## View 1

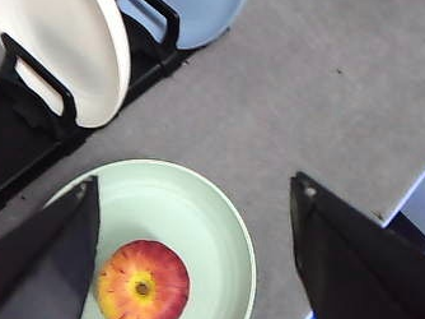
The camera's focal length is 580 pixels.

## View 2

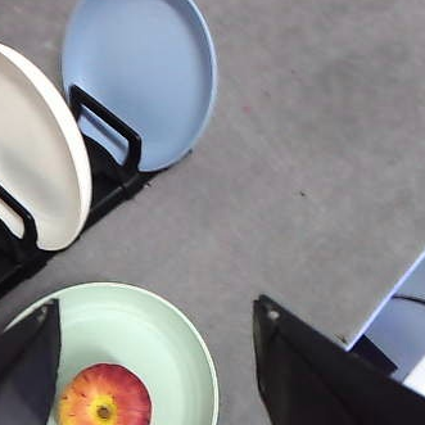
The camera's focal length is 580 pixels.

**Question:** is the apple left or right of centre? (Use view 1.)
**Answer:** left

